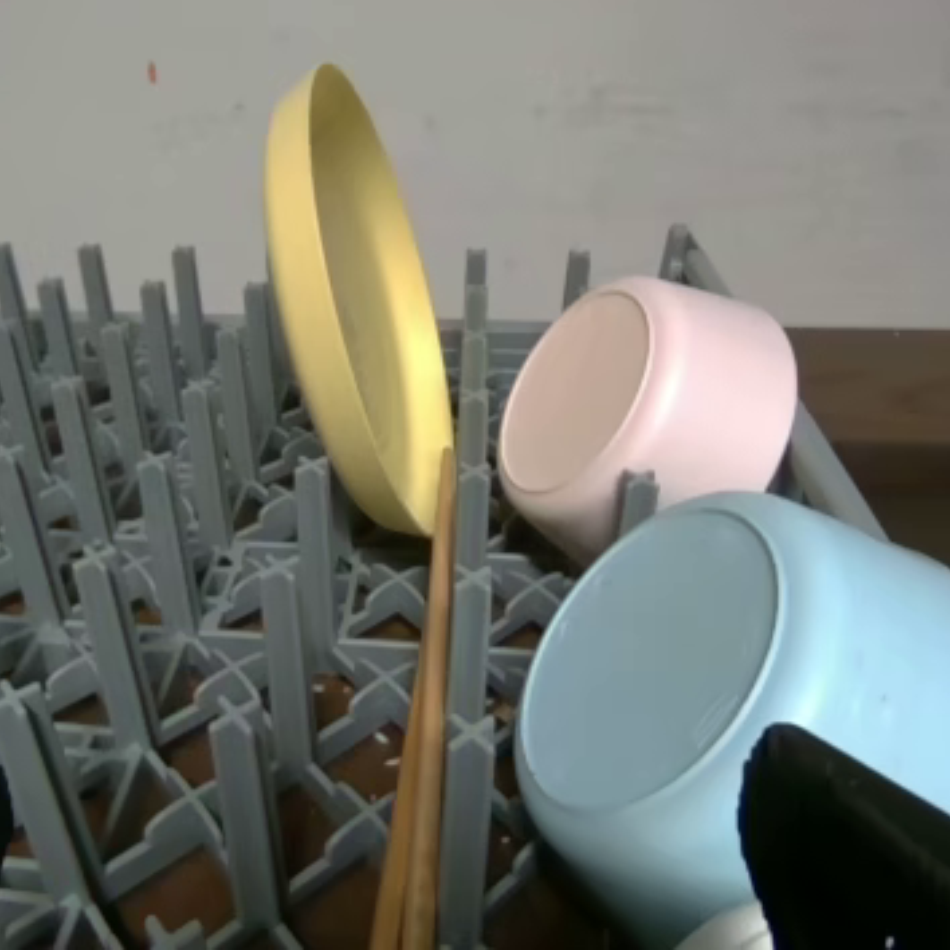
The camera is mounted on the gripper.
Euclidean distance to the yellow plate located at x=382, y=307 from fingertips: 0.320 meters.
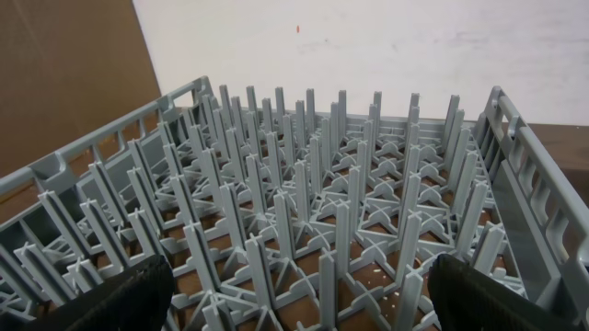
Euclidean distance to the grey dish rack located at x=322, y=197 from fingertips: 0.268 meters.
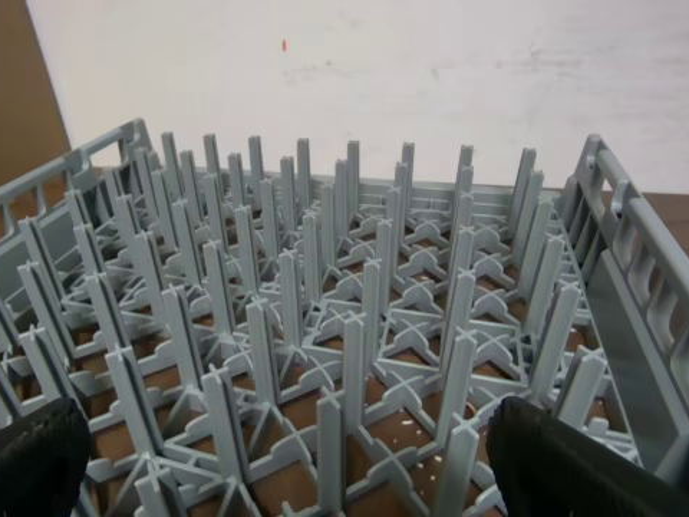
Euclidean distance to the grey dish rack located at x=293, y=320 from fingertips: 0.217 meters.
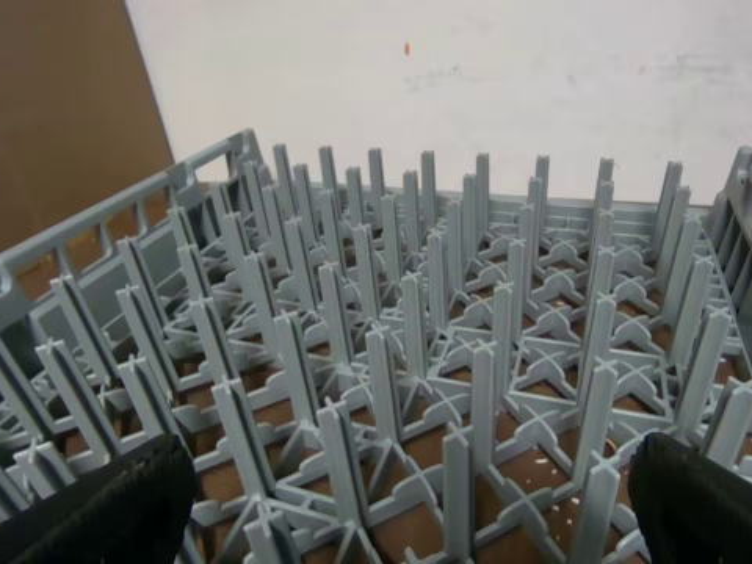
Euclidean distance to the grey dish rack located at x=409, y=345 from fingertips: 0.216 meters.
